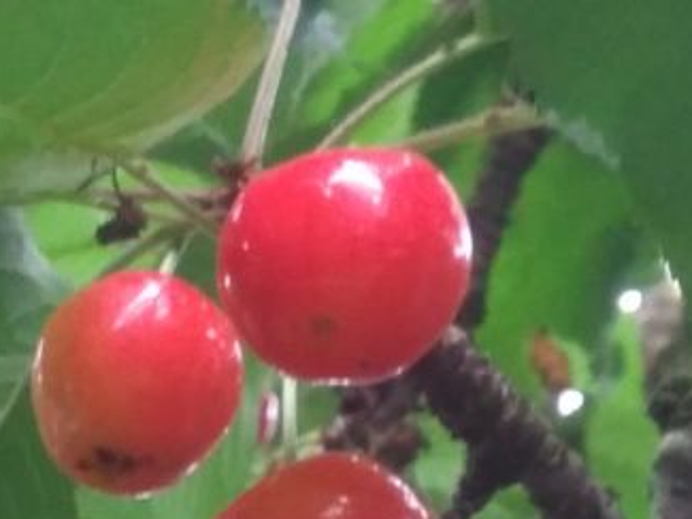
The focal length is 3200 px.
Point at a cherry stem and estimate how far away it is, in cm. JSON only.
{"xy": [401, 86], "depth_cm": 31.1}
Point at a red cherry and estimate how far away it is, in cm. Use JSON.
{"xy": [346, 262], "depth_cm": 25.9}
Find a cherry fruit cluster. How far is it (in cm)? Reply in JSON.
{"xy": [305, 320], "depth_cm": 26.0}
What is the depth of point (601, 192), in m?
0.380
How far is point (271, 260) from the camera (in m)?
0.260
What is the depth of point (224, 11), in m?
0.255
